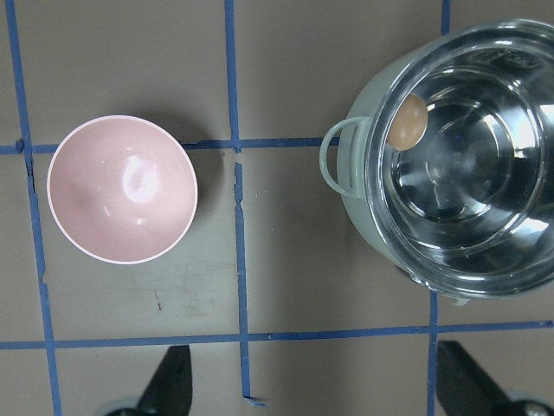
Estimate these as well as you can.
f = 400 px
from the fingertips, is the tan egg under 200mm away
Answer yes or no.

no

Estimate the sideways and vertical offset of the pot near (456, 207) from the gripper's line of sight. Use a full sentence.

In the plane normal to the approach direction, the tool must move to align with the pot near (456, 207) by 182mm to the right and 27mm up.

left or right for the pink bowl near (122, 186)
Use a full sentence.

With respect to the fingers, the pink bowl is located on the left.

up or down, tool frame, gripper line to the pink bowl, how far
Use a full sentence.

The TCP, moving up or down in the tool frame to center on the pink bowl, needs to go 49mm up.

